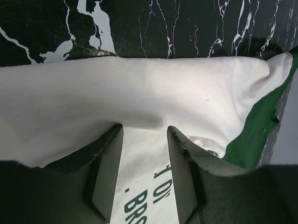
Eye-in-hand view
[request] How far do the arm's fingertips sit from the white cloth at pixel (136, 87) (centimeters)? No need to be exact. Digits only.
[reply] 3
